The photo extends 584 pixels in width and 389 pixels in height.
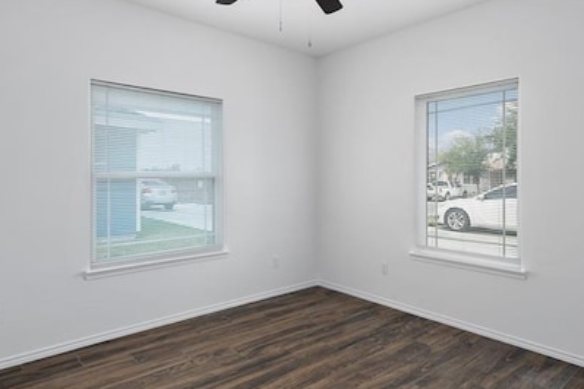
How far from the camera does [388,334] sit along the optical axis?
338cm

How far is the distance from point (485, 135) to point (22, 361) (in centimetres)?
395

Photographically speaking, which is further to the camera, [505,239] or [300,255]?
[300,255]

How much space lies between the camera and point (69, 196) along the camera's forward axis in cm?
300

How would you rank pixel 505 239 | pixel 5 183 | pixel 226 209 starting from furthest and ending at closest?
pixel 226 209 > pixel 505 239 > pixel 5 183

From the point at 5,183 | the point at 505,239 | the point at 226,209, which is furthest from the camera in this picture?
the point at 226,209

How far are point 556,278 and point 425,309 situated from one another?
1.16m

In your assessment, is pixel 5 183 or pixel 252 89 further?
pixel 252 89

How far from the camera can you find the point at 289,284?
4.55 metres

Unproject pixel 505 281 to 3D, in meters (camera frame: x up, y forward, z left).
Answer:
(-0.68, 3.21, -1.68)

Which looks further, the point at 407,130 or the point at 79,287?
the point at 407,130

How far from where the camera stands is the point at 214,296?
3.91 meters

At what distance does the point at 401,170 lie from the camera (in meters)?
3.92

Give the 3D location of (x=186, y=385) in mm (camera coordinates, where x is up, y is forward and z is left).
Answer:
(-1194, 2567, 665)

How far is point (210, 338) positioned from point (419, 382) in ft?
5.28

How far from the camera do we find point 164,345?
313cm

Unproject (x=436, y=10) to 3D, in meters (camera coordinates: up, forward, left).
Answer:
(1.59, 3.40, -1.25)

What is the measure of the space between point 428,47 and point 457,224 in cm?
164

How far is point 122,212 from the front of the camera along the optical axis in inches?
132

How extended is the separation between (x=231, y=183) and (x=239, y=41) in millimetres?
1447

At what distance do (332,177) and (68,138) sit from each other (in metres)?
2.70

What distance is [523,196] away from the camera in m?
3.09

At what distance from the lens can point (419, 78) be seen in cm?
371
